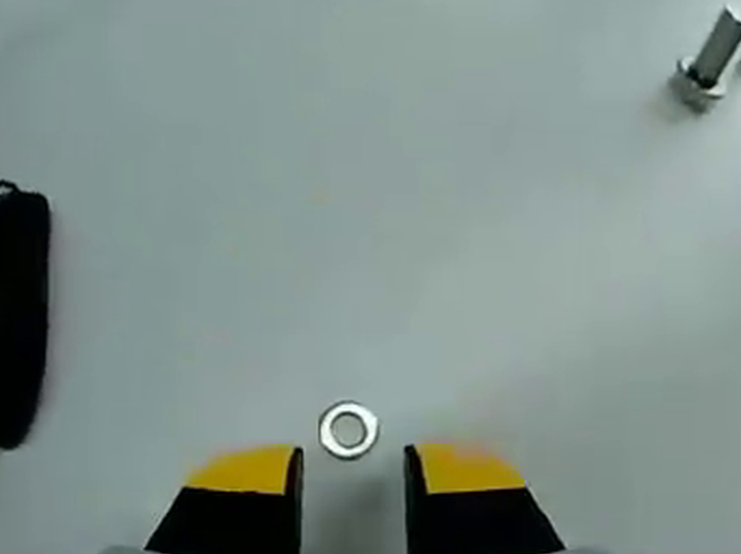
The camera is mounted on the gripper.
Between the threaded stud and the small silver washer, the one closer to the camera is the small silver washer.
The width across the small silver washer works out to 19 mm.
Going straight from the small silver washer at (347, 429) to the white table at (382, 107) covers 143 mm.
